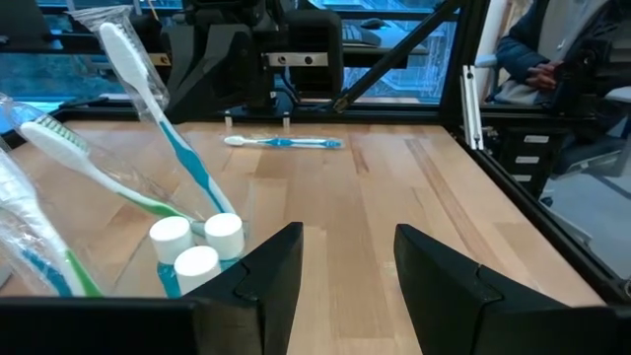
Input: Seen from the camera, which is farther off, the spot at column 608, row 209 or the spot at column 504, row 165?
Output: Looks like the spot at column 608, row 209.
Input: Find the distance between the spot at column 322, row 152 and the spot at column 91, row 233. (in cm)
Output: Just about 31.5 cm.
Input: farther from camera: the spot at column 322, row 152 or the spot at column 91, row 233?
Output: The spot at column 322, row 152 is further away.
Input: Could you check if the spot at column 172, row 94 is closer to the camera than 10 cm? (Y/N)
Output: N
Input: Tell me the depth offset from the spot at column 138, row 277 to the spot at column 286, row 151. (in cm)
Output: The spot at column 286, row 151 sits 22.3 cm further back.
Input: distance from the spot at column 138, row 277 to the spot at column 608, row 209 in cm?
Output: It's about 234.2 cm.
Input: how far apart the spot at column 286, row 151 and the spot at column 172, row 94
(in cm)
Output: It's about 31.1 cm.
